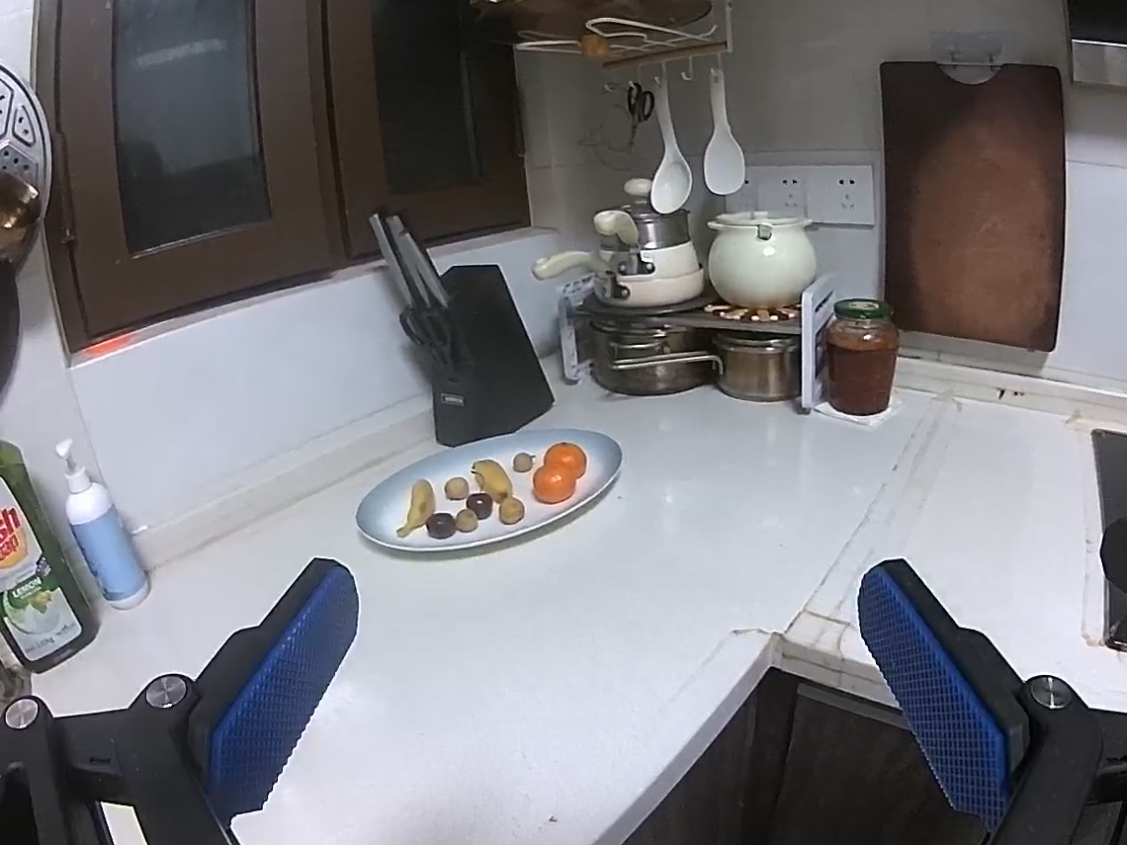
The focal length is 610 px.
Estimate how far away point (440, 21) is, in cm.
81.5
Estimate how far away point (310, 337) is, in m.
0.693
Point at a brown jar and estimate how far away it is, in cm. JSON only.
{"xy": [864, 341], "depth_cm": 74.3}
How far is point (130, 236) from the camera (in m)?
0.527
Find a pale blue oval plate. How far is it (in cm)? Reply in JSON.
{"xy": [381, 511], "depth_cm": 63.1}
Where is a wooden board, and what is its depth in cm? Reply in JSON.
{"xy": [974, 158], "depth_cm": 67.2}
